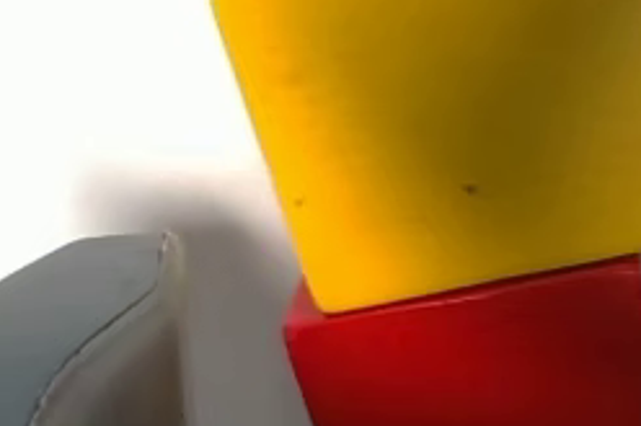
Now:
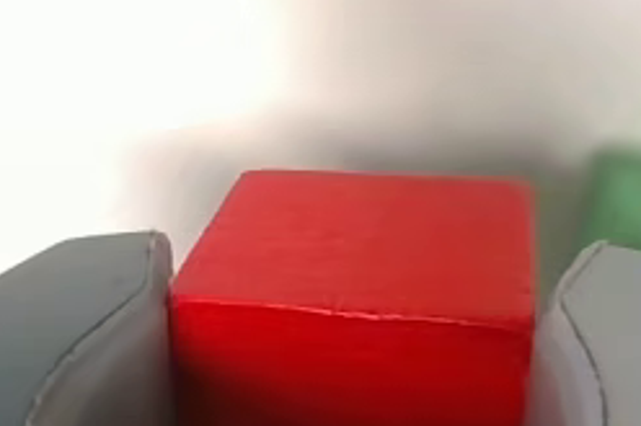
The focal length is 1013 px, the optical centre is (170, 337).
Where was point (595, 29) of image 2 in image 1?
out of view
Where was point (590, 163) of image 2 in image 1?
out of view
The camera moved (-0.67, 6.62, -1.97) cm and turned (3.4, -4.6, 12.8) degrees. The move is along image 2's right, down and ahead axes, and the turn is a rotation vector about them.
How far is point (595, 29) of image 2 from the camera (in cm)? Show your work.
In image 1: out of view, so can't triangulate
Estimated depth ≈ 17.7 cm
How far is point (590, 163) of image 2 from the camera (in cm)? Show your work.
In image 1: out of view, so can't triangulate
Estimated depth ≈ 18.9 cm
